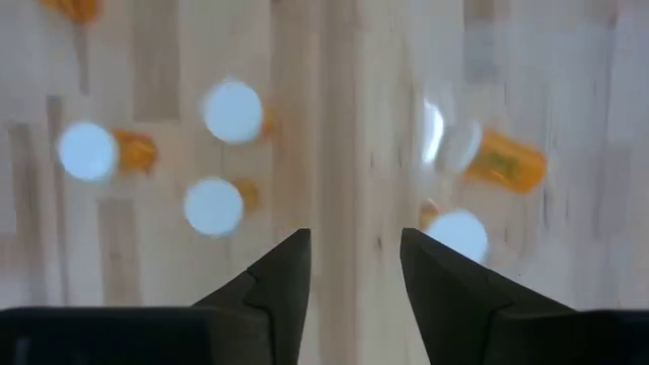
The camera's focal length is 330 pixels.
- Camera-to-pixel column 355, row 64 range?
- about 30.1 cm
- Is distance camera to pixel column 352, row 288 smaller than 45 cm?
- yes
- What's the 3D distance pixel column 138, row 201 to pixel column 357, row 171?
- about 21.6 cm
